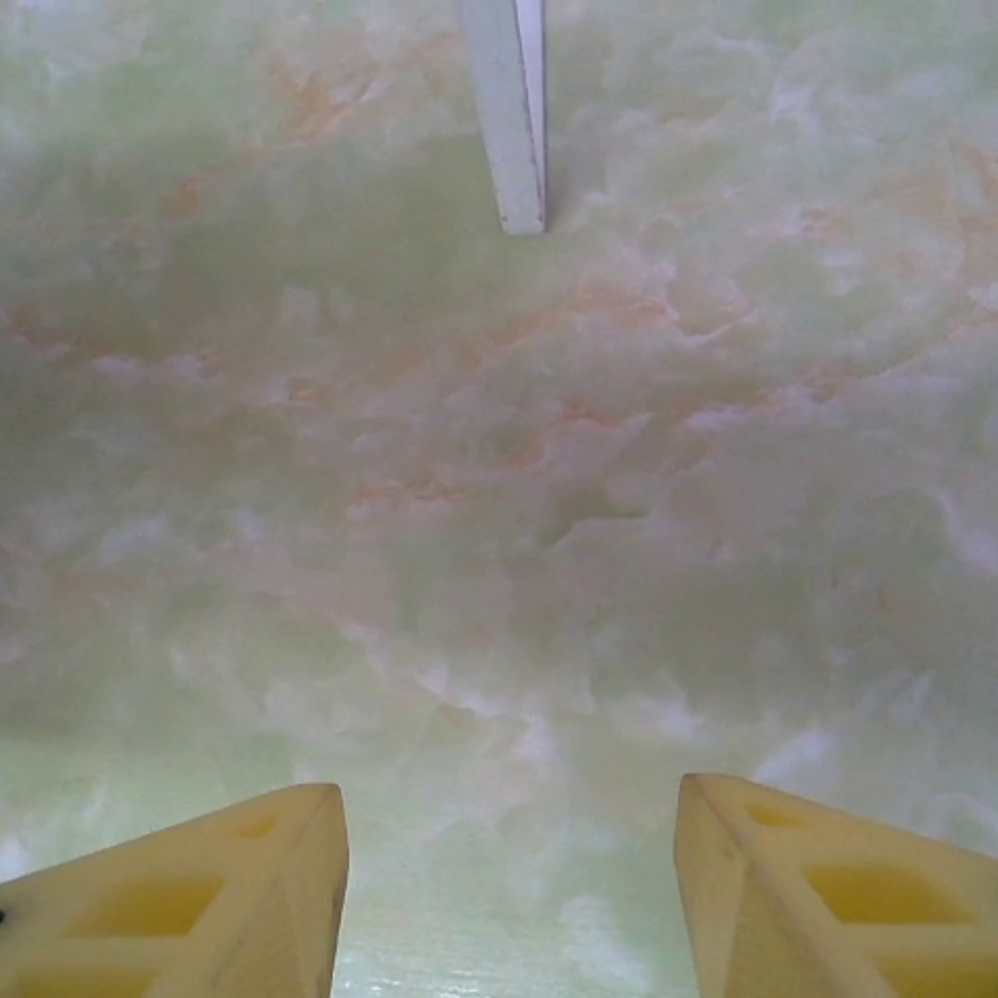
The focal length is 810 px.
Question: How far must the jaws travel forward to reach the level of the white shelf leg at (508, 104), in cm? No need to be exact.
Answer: 13

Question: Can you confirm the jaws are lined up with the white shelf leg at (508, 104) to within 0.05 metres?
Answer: no

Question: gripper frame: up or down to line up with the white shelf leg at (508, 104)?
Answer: up

